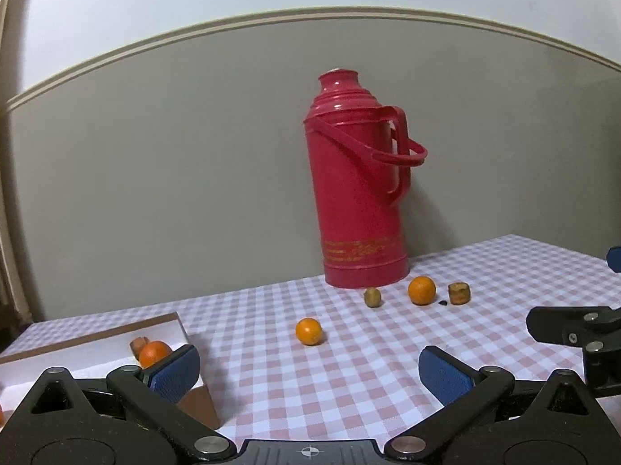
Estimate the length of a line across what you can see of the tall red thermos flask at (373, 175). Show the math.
Physical size ≈ 16.2 cm
Edges: (312, 184), (411, 170)
Size in pixels = √((411 - 312)² + (184 - 170)²) = 100 px
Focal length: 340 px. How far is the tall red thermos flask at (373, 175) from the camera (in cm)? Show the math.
Depth = focal length × physical size / size in pixels = 340 × 16.2 / 100 = 55.1 cm
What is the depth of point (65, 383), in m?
0.073
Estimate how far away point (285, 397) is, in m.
0.294
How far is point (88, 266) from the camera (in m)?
0.621
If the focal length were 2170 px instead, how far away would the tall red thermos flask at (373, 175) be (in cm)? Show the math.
Depth = focal length × physical size / size in pixels = 2170 × 16.2 / 100 = 351.5 cm
